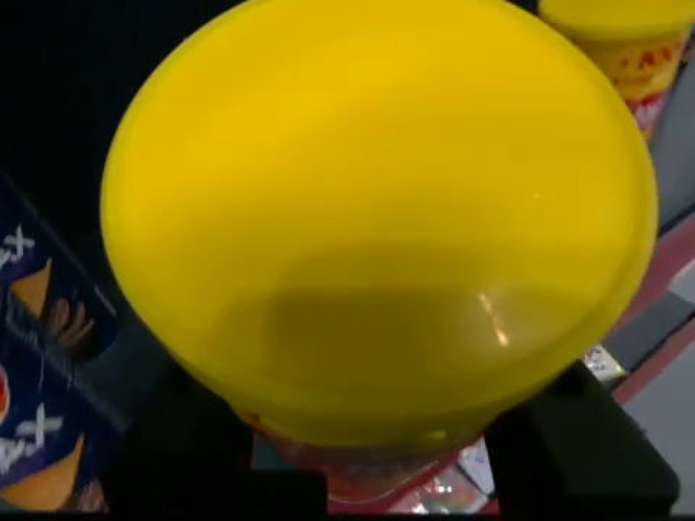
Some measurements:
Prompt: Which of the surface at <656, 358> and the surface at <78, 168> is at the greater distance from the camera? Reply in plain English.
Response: The surface at <656, 358> is further away.

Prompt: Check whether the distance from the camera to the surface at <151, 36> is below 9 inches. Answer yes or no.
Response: no

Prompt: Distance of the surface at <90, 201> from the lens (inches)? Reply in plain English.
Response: Maybe 16.3 inches.

